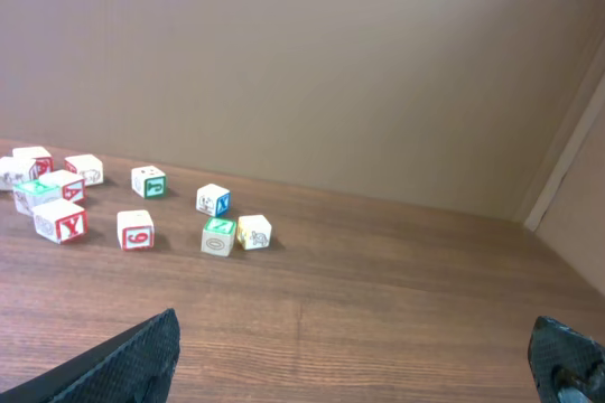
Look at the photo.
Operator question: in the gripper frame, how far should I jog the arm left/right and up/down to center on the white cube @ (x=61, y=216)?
The sideways and vertical offset from the gripper's axis to the white cube @ (x=61, y=216) is 29.2cm to the left and 9.1cm down.
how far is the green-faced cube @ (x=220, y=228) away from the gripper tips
34.2cm away.
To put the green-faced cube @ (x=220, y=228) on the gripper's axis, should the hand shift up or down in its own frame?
To aim directly at the green-faced cube @ (x=220, y=228), the end effector must shift, in its own frame, down.
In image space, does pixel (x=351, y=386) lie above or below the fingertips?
Pixel (x=351, y=386) appears below the fingertips in the picture.
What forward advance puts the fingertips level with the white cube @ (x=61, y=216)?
Something like 24.2cm.
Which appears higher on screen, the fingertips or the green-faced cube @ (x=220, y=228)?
In the camera image, the green-faced cube @ (x=220, y=228) appears higher than the fingertips.
